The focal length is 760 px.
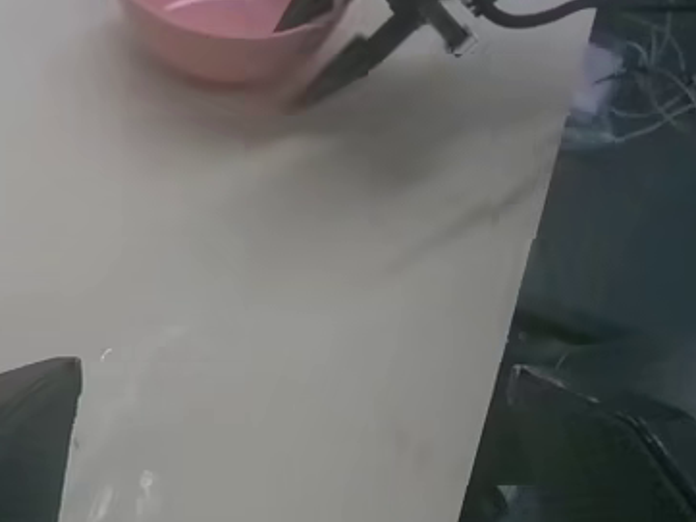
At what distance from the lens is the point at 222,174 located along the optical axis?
38.3 centimetres

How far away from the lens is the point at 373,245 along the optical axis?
14.65 inches

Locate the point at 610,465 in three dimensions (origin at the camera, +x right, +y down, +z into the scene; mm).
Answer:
(26, 21, 80)

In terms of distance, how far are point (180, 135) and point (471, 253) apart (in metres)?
0.157

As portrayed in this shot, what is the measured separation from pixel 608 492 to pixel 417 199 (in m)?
0.318

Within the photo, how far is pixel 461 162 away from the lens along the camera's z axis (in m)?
0.411

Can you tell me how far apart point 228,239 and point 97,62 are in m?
0.139

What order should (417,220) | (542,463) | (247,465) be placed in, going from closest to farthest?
(542,463), (247,465), (417,220)

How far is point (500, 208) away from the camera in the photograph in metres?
0.397

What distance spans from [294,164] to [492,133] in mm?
109

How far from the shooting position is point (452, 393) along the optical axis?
1.092 ft

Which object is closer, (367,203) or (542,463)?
(542,463)

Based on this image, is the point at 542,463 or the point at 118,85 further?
the point at 118,85

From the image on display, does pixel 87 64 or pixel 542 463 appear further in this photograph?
pixel 87 64

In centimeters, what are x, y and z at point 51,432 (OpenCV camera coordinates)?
(-3.4, 2.0, 8.3)

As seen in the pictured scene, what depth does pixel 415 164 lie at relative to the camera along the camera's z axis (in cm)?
40.6

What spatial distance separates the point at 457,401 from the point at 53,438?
263 millimetres

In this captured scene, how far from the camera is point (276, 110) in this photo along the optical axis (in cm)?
41.2

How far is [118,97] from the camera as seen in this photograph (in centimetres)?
40.2

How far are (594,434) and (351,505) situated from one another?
0.740 feet

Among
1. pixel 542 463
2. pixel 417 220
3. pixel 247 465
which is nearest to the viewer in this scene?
pixel 542 463

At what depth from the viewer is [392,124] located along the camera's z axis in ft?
1.374

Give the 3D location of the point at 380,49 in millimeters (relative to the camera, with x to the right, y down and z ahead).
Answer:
(14, -106, 401)
